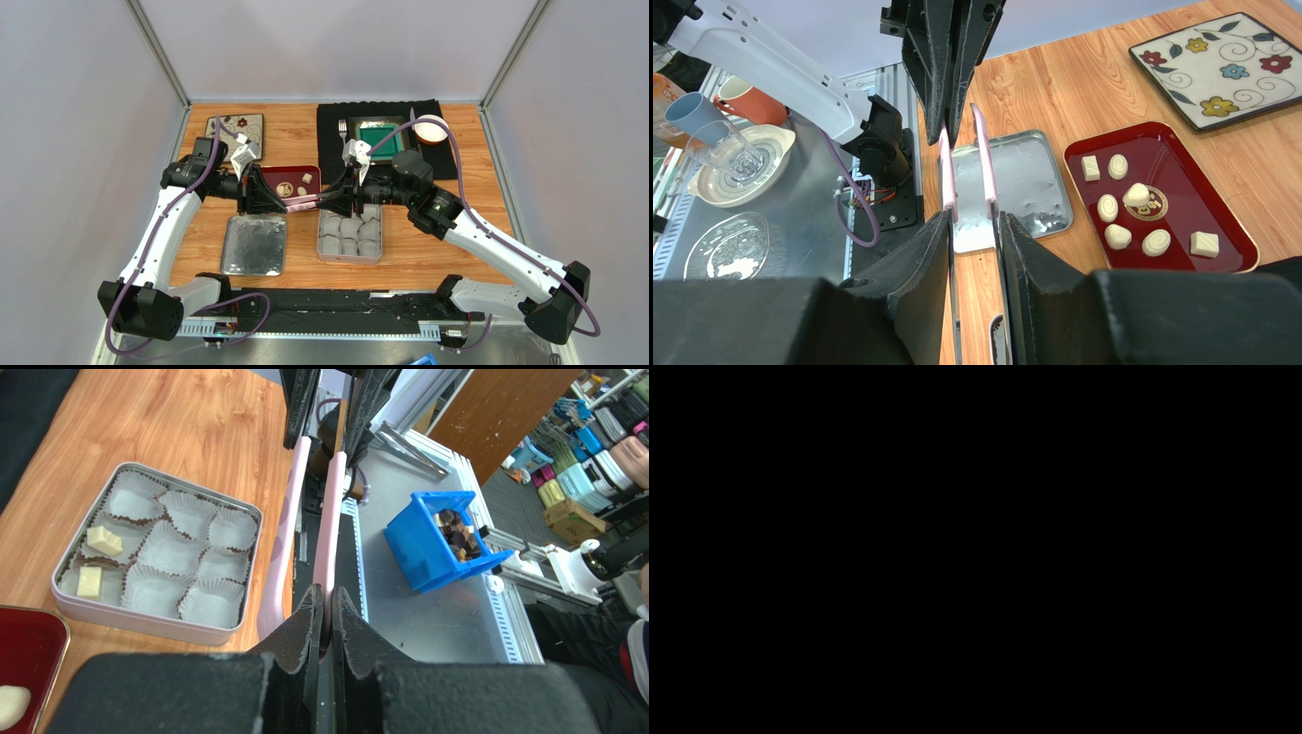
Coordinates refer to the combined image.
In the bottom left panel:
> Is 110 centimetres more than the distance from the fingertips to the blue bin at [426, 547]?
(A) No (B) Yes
(B)
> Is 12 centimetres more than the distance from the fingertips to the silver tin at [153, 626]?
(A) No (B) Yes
(A)
